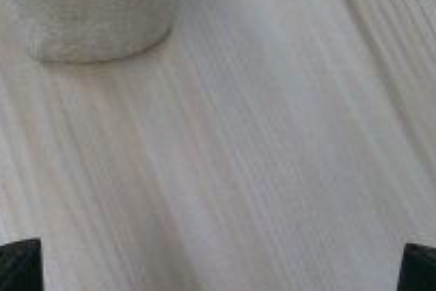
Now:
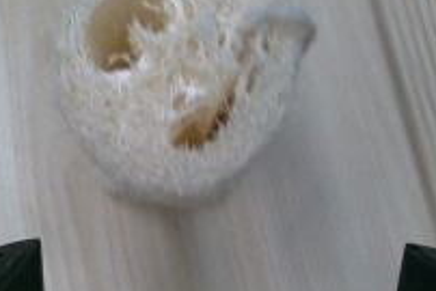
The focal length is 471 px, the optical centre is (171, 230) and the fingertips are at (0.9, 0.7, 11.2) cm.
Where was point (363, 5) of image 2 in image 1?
out of view
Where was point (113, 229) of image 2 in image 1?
[50, 98]
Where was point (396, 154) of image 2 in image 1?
out of view
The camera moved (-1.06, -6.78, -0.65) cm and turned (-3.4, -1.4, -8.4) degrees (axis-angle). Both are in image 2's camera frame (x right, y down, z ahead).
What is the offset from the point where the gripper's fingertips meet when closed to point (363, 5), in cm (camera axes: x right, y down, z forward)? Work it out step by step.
Match in image 1: out of view, so can't triangulate
Depth ≈ 19.5 cm
Right of the camera = (x - centre x) · depth / focal length = (363 - 171) · 19.5 / 471 = 7.9 cm
Down from the camera = (y - centre y) · depth / focal length = (5 - 230) · 19.5 / 471 = -9.3 cm
Offset = (right, down, depth) - fingertips = (7.9, -9.3, 19.5) - (0.9, 0.7, 11.2) = (7.0, -10.0, 8.3) cm
Between the fingers? no
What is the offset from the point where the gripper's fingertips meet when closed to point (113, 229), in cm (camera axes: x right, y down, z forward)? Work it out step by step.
Match in image 1: (50, 98)
Lens distortion: small
Without the rotation = (50, 98) rotated by (3.4, 1.4, 8.4) degrees = (83, 52)
Parallax in y = 52 - 229 = -177 px
Pixels from centre = 52 - 230 = -178 px
Depth = (focal length · move down - pixels from centre · move ahead) / parallax = (471 · (-6.78) - (-178) · (-0.65)) / (-177) = (-3193.38 - 115.7) / (-177) = -3309.08 / (-177) = 18.7 cm
Right of the camera = (x - centre x) · depth / focal length = (113 - 171) · 18.7 / 471 = -2.3 cm
Down from the camera = (y - centre y) · depth / focal length = (229 - 230) · 18.7 / 471 = 0.0 cm
Offset = (right, down, depth) - fingertips = (-2.3, 0.0, 18.7) - (0.9, 0.7, 11.2) = (-3.2, -0.7, 7.5) cm
Between the fingers? no
